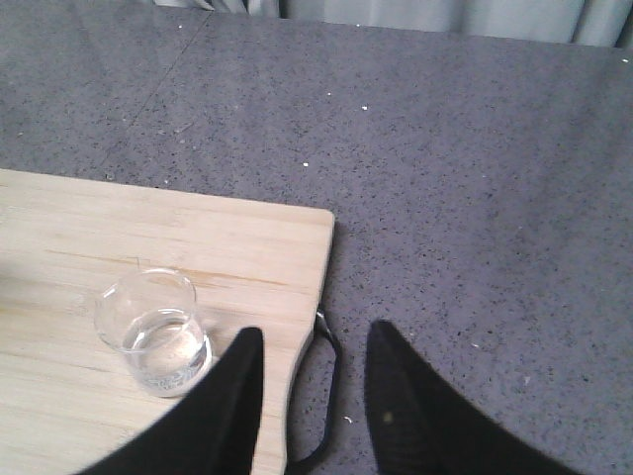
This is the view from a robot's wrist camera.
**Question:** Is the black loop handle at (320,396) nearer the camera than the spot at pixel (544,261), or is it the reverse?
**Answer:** the black loop handle at (320,396)

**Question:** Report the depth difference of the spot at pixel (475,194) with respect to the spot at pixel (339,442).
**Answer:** 12.9 cm

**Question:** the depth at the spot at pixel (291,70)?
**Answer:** 52.4 cm

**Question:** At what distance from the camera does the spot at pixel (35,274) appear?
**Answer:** 32.8 cm

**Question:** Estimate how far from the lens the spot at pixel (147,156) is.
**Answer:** 43.2 cm

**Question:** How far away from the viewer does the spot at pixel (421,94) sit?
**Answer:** 49.4 cm

